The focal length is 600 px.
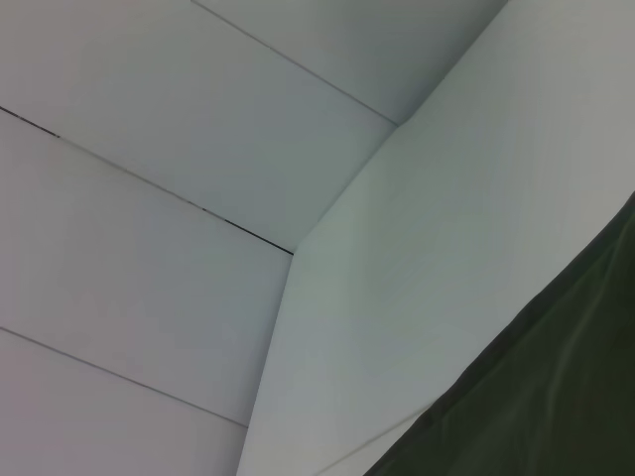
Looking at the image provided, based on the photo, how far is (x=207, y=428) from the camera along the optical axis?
3.329ft

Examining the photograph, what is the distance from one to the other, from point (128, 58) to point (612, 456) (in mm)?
908

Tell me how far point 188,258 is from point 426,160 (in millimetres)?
520

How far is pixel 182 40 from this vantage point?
958 millimetres

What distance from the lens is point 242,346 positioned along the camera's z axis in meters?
1.116

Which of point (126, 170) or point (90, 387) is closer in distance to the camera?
point (90, 387)

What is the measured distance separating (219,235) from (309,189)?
0.673ft

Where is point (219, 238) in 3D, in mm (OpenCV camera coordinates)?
(-206, -3, 1195)

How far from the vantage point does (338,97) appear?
3.289 feet

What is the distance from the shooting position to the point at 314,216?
1.195 metres

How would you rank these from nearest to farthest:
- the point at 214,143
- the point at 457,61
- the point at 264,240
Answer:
1. the point at 457,61
2. the point at 214,143
3. the point at 264,240

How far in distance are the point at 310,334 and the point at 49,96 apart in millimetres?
614

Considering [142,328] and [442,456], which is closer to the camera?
[442,456]

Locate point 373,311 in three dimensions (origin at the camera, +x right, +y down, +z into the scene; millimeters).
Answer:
(64, 92, 765)

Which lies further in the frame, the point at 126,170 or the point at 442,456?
the point at 126,170

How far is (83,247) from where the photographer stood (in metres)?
1.052

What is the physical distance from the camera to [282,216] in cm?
120.1

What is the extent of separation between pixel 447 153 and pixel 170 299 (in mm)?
577

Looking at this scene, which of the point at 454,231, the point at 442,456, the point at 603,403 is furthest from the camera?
the point at 454,231

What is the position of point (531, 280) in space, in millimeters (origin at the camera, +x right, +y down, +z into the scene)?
(172, 33, 499)

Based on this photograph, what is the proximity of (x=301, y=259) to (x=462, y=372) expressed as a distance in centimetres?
69.9

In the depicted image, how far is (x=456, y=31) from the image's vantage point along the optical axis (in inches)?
35.63

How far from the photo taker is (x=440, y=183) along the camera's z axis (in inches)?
30.05
